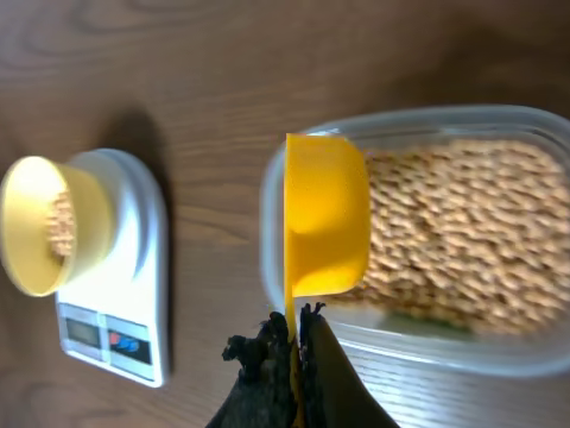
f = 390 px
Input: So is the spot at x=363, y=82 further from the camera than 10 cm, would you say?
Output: yes
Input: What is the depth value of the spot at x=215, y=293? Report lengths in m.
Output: approx. 0.335 m
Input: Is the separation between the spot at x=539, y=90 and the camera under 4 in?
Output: no
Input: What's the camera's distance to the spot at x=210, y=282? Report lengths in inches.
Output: approx. 13.3 in
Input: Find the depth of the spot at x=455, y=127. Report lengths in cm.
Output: approx. 18.1 cm
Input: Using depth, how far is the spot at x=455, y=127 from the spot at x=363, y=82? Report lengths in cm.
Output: approx. 10.2 cm
